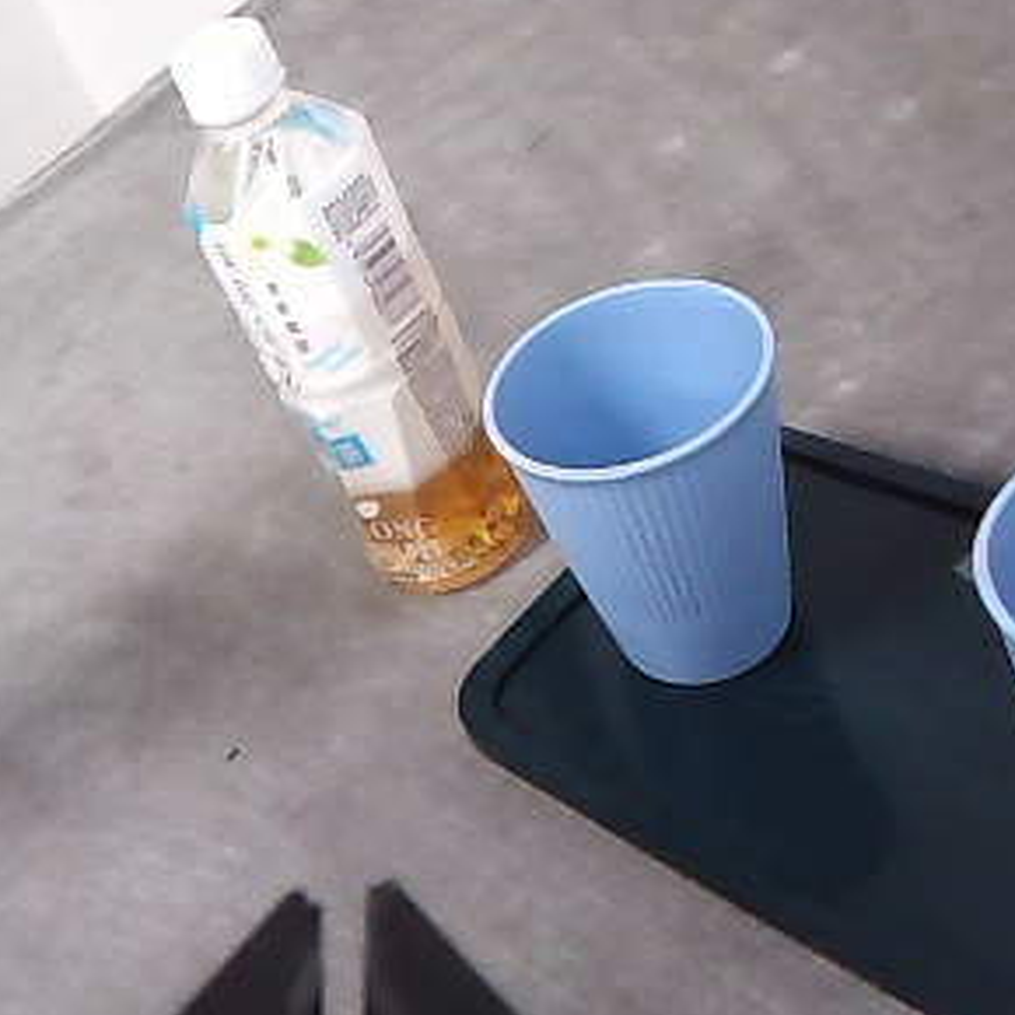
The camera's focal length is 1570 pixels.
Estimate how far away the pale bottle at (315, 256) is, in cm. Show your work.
Actual size: about 20.9 cm
Edges: (209, 30), (470, 585)
Size in the image = sqrt((470 - 209)^2 + (585 - 30)^2) = 613 px
Distance = focal length * actual size / size in the image = 1570 * 20.9 / 613 = 53.5 cm
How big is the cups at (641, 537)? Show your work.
Actual size: about 12.2 cm
Edges: (623, 286), (652, 677)
Size in the image = sqrt((652 - 623)^2 + (677 - 286)^2) = 392 px
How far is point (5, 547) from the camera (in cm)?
69.6
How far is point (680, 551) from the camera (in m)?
0.444
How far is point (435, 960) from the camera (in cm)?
10.8
